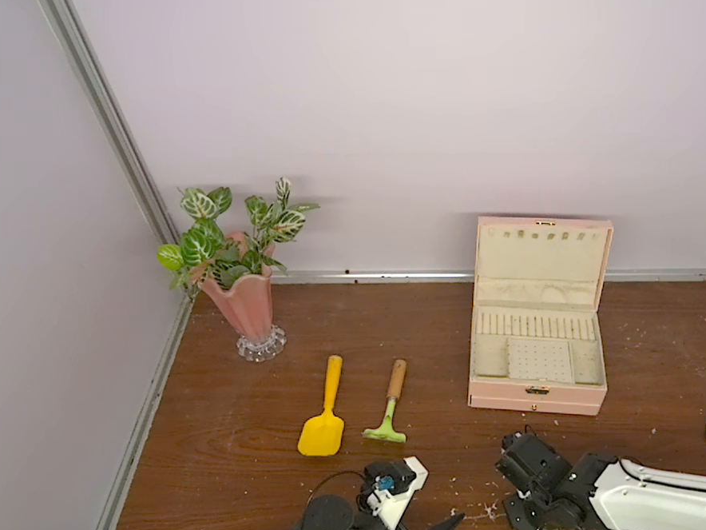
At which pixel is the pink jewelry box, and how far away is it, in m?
(539, 338), 1.049 m
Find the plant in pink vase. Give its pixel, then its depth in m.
(237, 269), 0.966 m
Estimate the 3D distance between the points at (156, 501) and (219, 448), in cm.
12.4
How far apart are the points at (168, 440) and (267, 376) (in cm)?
19.8
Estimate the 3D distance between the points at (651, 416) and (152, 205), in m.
1.002
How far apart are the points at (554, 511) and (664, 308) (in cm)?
68.3
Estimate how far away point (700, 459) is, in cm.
97.1
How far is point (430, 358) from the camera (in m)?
1.099
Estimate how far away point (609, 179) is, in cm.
107.8
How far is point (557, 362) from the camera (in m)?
1.005
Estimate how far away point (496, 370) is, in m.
1.029
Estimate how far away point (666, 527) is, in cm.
56.6
